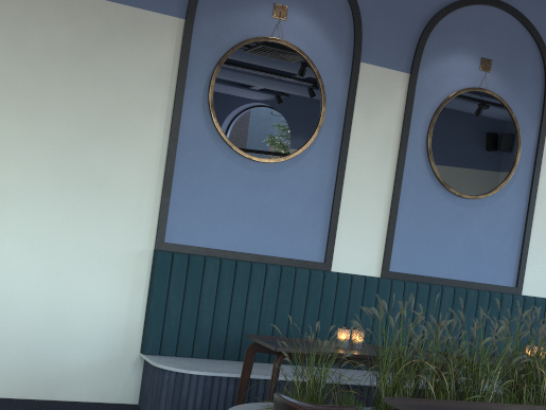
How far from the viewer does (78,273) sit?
6.20 metres

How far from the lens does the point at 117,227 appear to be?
6.28m

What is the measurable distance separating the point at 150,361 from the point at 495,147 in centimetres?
316

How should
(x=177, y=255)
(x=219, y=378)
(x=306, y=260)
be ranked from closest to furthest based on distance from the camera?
(x=219, y=378)
(x=177, y=255)
(x=306, y=260)

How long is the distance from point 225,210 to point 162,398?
1369 mm

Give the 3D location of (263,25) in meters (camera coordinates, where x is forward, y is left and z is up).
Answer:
(6.60, 0.06, 1.22)

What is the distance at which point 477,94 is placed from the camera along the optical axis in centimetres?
723

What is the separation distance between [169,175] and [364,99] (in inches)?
61.3

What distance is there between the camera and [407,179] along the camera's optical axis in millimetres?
7046

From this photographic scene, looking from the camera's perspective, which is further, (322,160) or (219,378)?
(322,160)

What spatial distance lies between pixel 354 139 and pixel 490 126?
1.18 metres

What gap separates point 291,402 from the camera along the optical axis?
134 inches

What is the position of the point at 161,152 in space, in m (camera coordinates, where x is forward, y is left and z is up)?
(6.38, 0.73, 0.34)

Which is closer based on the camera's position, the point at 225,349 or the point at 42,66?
the point at 42,66

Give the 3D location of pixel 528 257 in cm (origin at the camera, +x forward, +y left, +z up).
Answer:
(747, -207, -42)

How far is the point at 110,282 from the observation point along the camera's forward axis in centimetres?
628

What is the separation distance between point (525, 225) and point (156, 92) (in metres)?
3.12

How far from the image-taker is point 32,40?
607 centimetres

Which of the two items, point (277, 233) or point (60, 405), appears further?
point (277, 233)

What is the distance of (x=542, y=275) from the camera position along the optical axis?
7526 mm

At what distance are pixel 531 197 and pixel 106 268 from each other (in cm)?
340

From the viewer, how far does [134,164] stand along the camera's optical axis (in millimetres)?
6314

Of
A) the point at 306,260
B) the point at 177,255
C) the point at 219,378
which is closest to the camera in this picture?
the point at 219,378
